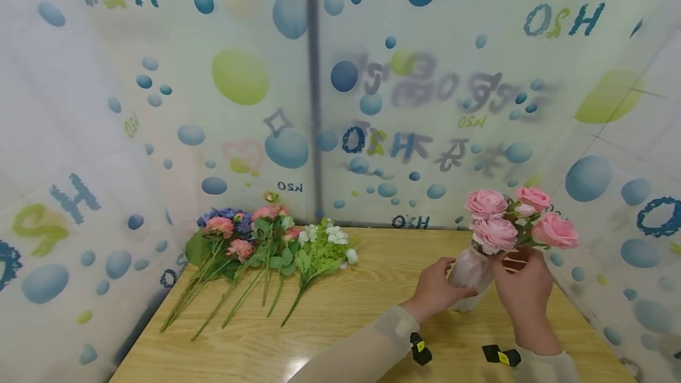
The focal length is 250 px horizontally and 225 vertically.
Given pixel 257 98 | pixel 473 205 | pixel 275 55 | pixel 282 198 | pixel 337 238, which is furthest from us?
pixel 282 198

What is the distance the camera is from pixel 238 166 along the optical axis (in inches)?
28.59

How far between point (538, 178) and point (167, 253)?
3.225 feet

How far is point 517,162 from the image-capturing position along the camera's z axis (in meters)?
0.68

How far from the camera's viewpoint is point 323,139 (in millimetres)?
658

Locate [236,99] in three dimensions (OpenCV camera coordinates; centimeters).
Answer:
(-26.2, -24.4, 60.4)

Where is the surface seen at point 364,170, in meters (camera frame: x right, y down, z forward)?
(0.054, -0.068, 0.740)

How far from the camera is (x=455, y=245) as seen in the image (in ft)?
2.57

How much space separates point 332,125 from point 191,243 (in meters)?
0.53

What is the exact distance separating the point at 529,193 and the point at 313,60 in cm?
50.8

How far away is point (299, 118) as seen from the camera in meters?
0.62

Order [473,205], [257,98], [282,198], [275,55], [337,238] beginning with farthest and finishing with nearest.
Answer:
[282,198] → [337,238] → [257,98] → [275,55] → [473,205]

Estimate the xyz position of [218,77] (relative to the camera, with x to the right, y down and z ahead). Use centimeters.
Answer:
(-28.8, -28.4, 57.0)

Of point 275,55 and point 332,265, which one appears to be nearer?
point 275,55

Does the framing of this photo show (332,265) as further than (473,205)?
Yes

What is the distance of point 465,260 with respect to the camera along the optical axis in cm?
52.9

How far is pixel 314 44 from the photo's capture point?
1.719 ft

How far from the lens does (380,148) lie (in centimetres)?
70.3

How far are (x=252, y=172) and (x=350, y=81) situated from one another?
391 mm

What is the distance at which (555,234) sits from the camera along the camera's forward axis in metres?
0.38

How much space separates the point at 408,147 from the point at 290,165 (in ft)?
1.09

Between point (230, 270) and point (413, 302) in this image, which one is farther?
point (230, 270)

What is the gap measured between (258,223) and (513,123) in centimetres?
72.5
